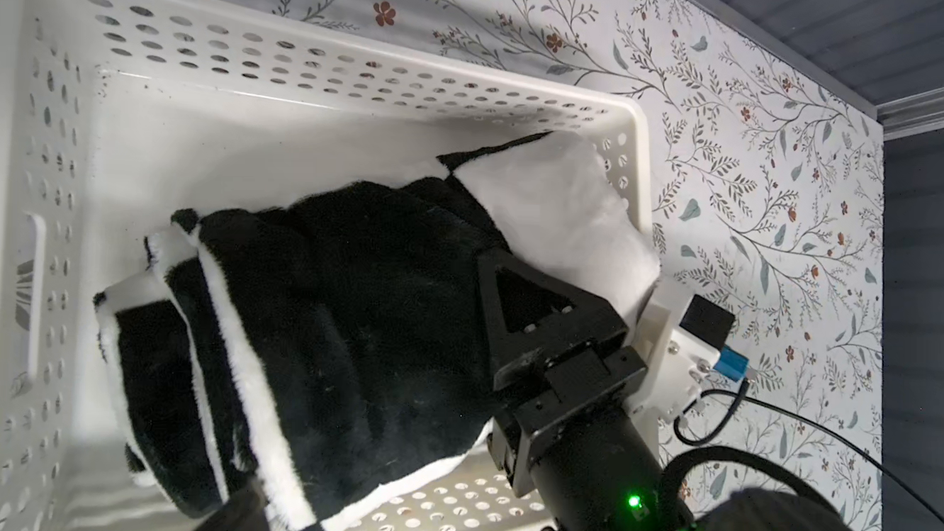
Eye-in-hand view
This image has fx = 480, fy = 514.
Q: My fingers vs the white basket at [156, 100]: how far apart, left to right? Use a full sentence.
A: The TCP must translate sideways to align with the white basket at [156, 100], by 0.189 metres to the left.
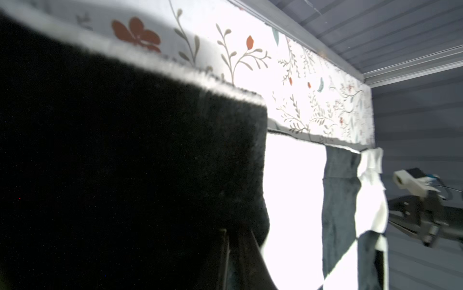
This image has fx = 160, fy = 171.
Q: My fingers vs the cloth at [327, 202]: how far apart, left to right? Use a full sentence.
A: The TCP must translate sideways to align with the cloth at [327, 202], by 0.117 metres to the right.
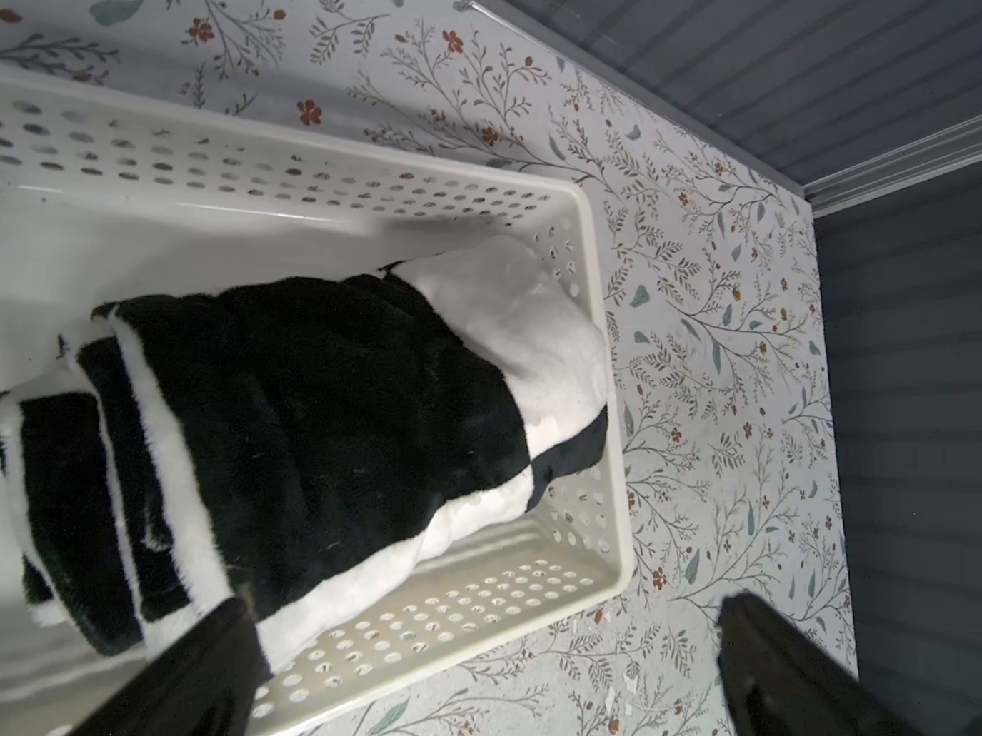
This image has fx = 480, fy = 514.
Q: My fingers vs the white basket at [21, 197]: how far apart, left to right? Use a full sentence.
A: The TCP must translate sideways to align with the white basket at [21, 197], by 0.228 metres to the left.
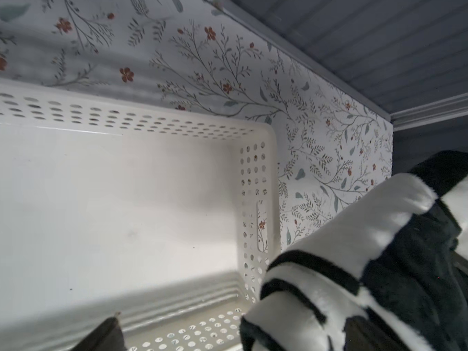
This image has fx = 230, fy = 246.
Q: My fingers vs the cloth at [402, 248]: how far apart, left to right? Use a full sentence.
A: The TCP must translate sideways to align with the cloth at [402, 248], by 0.116 metres to the right.
